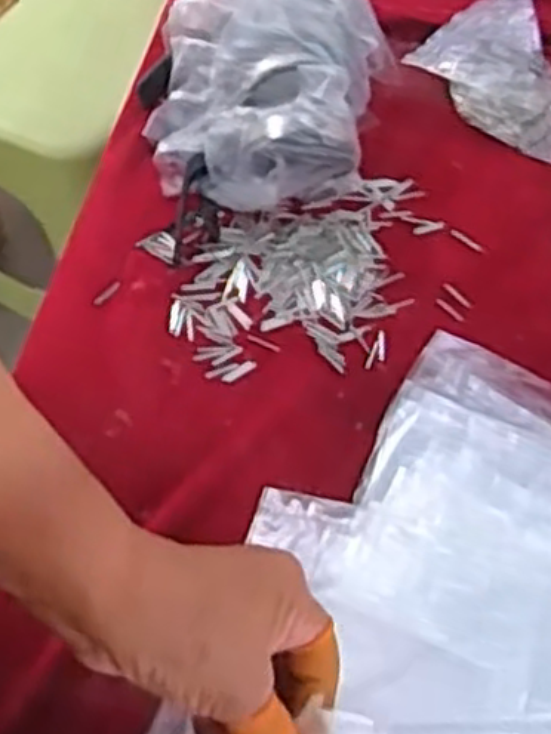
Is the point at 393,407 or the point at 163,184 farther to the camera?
the point at 163,184

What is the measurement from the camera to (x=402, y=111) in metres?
0.680

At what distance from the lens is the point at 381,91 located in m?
0.693

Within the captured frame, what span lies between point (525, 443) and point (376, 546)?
0.105 metres

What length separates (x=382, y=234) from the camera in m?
0.631

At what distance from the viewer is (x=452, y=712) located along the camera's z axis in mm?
477

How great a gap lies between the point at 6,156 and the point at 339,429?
65.3 cm

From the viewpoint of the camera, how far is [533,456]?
1.798ft

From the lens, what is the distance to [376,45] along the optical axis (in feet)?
2.159

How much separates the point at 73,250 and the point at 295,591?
292 mm

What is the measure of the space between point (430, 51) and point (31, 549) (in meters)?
0.491

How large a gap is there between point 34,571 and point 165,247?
290mm

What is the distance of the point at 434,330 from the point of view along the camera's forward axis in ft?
1.916

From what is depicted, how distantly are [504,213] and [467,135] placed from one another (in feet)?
0.229

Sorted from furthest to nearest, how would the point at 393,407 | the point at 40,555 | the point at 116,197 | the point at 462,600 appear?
the point at 116,197 → the point at 393,407 → the point at 462,600 → the point at 40,555

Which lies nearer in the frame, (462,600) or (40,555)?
(40,555)

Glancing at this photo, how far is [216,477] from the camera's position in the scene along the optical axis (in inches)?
21.36

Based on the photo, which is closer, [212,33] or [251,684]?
[251,684]

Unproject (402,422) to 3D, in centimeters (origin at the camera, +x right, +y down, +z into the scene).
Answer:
(6.7, 2.8, 55.1)

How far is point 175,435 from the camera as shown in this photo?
0.555m

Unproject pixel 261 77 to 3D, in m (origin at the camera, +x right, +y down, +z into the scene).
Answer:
(-0.009, -0.182, 0.612)

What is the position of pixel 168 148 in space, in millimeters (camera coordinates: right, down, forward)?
(-69, -140, 623)

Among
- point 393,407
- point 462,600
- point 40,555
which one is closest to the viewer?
point 40,555
